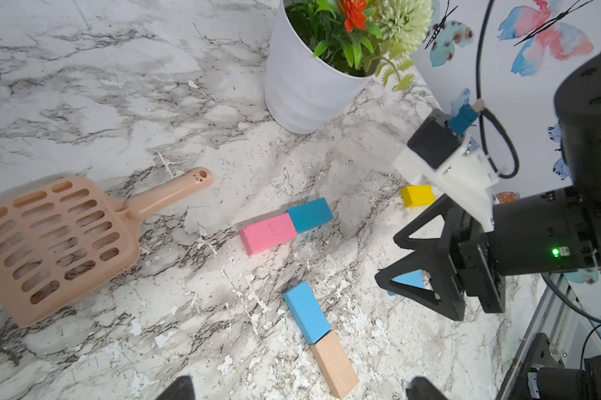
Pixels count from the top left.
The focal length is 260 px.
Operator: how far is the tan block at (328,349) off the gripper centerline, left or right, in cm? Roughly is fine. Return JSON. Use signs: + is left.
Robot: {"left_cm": -3}
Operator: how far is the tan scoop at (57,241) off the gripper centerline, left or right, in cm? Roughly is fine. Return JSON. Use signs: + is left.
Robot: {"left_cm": 19}
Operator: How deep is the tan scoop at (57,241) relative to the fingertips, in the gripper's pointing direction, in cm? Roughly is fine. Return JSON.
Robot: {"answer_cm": 12}
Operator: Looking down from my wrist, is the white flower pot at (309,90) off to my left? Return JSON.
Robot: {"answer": false}
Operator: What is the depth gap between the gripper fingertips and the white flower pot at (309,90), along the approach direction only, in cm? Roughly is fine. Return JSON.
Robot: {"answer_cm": 27}
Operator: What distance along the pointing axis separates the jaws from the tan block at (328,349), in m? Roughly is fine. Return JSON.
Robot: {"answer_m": 0.14}
